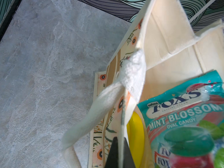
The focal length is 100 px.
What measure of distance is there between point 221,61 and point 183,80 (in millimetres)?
44

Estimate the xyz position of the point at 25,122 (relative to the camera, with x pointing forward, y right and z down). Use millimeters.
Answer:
(267, -224, 93)

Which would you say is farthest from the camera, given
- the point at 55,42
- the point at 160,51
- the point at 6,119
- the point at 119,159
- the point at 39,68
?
the point at 55,42

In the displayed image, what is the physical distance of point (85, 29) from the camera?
39.9 cm

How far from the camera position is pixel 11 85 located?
0.280m

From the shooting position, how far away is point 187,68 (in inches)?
5.03

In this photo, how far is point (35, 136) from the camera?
264mm

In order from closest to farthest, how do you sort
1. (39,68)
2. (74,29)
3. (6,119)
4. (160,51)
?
(160,51) < (6,119) < (39,68) < (74,29)

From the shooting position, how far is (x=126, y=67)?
0.211ft

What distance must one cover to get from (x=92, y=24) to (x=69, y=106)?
0.321 metres

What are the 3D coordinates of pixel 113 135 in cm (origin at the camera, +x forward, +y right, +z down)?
(9.6, 0.1, 4.8)

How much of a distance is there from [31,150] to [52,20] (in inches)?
15.32

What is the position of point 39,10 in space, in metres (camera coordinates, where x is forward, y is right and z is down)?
(0.366, -0.255, -0.245)

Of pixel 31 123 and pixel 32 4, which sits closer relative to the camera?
pixel 31 123

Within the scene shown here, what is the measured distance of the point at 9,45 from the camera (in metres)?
0.307

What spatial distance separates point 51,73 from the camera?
317 millimetres

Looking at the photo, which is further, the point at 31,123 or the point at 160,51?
the point at 31,123

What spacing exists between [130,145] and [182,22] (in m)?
0.193

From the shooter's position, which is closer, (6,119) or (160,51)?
(160,51)

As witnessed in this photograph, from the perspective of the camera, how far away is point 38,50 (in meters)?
0.326

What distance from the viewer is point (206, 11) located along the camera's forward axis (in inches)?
16.96

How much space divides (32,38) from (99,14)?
0.279m

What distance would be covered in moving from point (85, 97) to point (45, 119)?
11.7 centimetres
